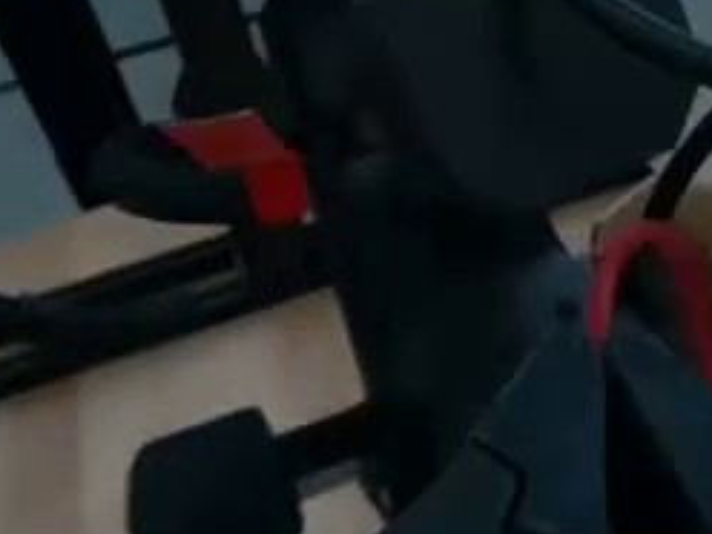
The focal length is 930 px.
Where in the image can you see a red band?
(661,300)

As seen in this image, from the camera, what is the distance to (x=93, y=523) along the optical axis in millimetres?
569

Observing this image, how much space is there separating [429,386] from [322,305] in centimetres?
43.5

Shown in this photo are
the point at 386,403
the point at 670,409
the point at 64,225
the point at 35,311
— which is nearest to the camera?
the point at 670,409

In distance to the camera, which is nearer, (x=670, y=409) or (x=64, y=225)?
(x=670, y=409)

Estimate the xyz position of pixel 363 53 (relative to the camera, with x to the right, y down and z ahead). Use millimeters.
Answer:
(2, -38, 166)

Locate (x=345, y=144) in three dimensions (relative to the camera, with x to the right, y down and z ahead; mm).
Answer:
(-2, -29, 219)

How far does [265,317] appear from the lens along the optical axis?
2.183 feet

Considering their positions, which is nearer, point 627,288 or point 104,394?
point 627,288

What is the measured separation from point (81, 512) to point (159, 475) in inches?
14.33

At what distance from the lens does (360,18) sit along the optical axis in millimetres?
160

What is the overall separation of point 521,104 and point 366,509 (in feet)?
1.335

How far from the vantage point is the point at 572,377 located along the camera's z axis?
86 millimetres

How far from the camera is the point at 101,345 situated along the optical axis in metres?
0.662

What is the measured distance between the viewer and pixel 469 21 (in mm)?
155

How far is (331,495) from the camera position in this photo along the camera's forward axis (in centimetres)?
54.2

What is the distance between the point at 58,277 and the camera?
0.739 meters

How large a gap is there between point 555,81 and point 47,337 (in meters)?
0.549
